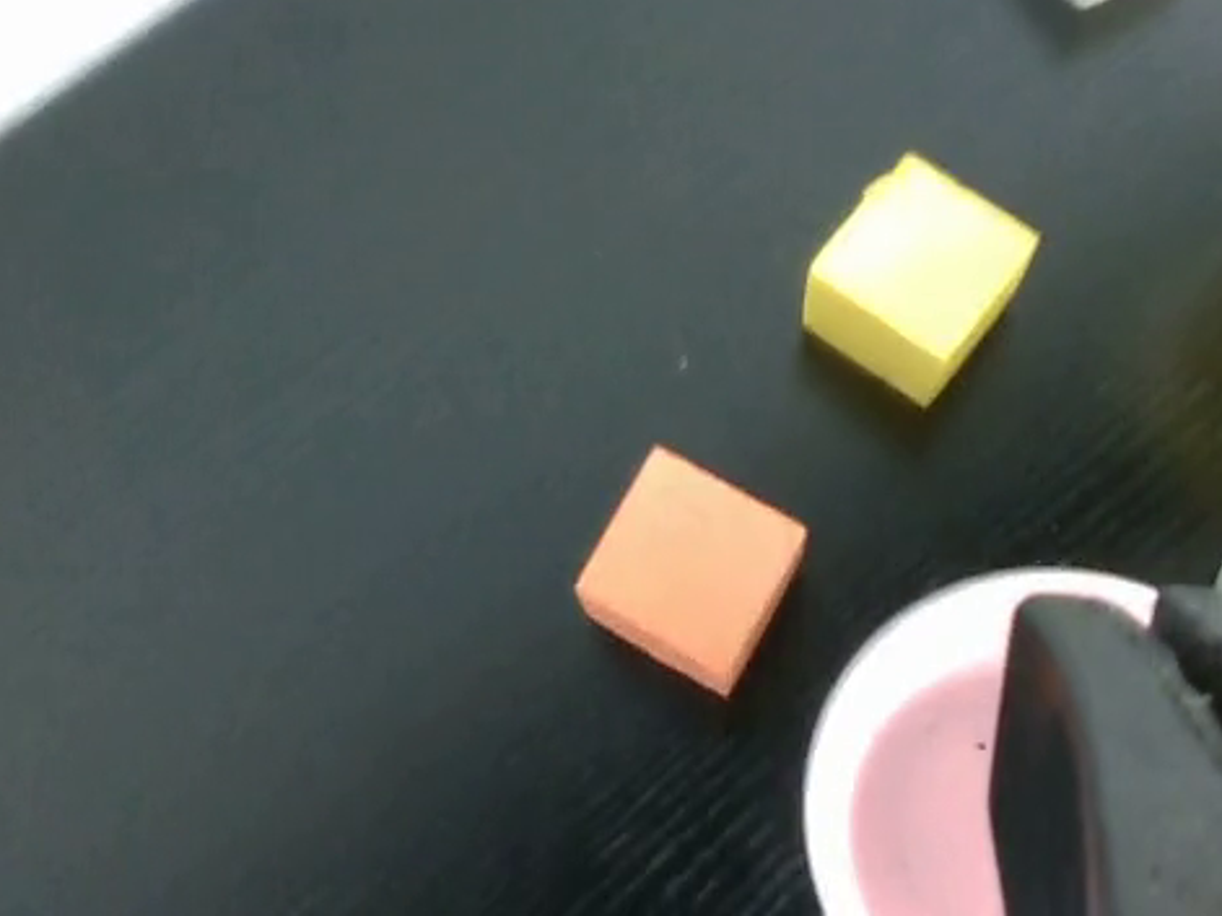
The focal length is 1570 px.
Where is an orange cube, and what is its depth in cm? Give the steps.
Location: (691, 566)
Endpoints: (646, 651), (735, 489)
Span in pixels = √((735 − 646)² + (651 − 489)²) = 185 px
True span ≈ 3.9 cm
Depth = focal length × true span / span in pixels = 1570 × 3.9 / 185 = 33.1 cm
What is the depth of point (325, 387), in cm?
42.6
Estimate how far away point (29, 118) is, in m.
0.475
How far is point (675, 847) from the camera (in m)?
0.366
